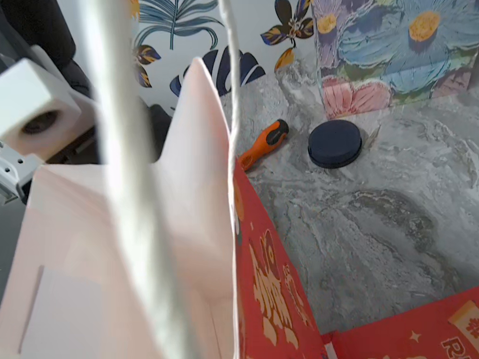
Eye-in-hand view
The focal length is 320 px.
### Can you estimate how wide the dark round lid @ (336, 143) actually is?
7.9 centimeters

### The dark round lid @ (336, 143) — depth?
49.0 centimeters

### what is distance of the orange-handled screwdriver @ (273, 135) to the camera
54.0 centimeters

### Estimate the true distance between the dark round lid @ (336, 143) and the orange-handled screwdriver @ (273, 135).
10.7 centimeters

